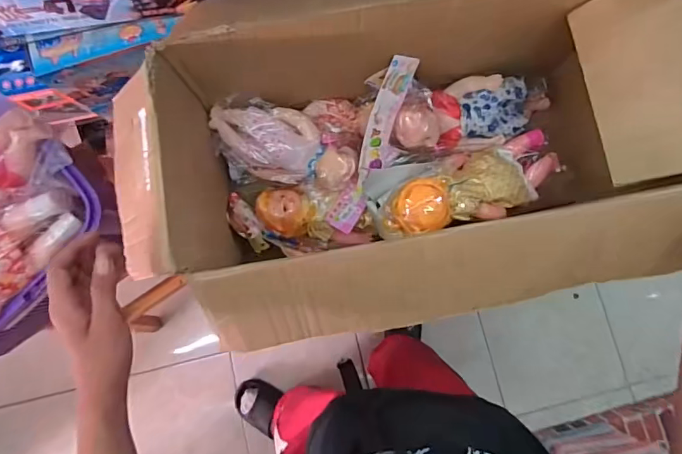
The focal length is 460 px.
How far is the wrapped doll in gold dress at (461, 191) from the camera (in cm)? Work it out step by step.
Opposite edges: (368, 210), (558, 163)
Actual size ≈ 33.4 cm
Size in pixels = sqrt((558 - 368)^2 + (210 - 163)^2) = 196 px
Depth = focal length * actual size / size in pixels = 460 * 33.4 / 196 = 78.4 cm
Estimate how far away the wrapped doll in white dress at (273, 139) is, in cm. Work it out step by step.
Opposite edges: (209, 127), (357, 159)
Actual size ≈ 25.0 cm
Size in pixels = sqrt((357 - 209)^2 + (159 - 127)^2) = 151 px
Depth = focal length * actual size / size in pixels = 460 * 25.0 / 151 = 76.2 cm
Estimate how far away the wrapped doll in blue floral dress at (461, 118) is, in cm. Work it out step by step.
Opposite edges: (394, 122), (548, 103)
Actual size ≈ 27.4 cm
Size in pixels = sqrt((548 - 394)^2 + (122 - 103)^2) = 155 px
Depth = focal length * actual size / size in pixels = 460 * 27.4 / 155 = 81.3 cm
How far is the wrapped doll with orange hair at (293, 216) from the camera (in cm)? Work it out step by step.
Opposite edges: (228, 222), (373, 221)
Actual size ≈ 24.8 cm
Size in pixels = sqrt((373 - 228)^2 + (222 - 221)^2) = 145 px
Depth = focal length * actual size / size in pixels = 460 * 24.8 / 145 = 78.7 cm
